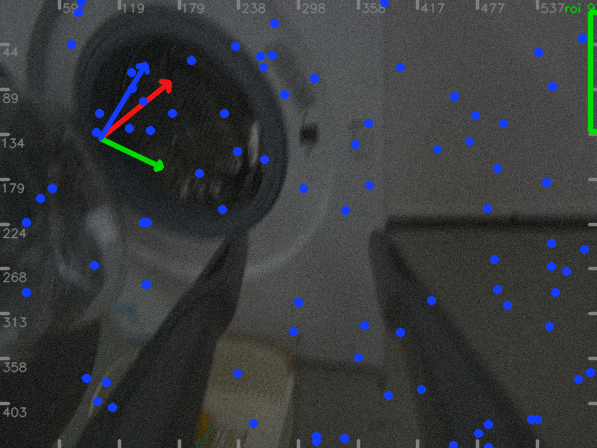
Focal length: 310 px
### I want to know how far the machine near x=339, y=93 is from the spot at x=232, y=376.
I get 0.533 m.

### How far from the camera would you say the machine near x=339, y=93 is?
It's about 0.342 m away.

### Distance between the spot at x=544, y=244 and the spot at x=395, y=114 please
About 0.569 m.

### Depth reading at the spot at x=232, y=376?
It's 0.588 m away.

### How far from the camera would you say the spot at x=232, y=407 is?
About 0.579 m.

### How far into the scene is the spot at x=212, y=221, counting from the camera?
That's 0.550 m.

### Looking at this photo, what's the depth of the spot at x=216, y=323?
About 0.082 m.

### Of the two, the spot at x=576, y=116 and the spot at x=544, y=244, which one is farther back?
The spot at x=544, y=244, it's more distant.

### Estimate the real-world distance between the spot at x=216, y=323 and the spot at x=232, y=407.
That's roughly 0.603 m.

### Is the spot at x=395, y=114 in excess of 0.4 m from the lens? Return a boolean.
true

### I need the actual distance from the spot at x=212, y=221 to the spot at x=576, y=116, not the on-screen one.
Estimated: 0.915 m.

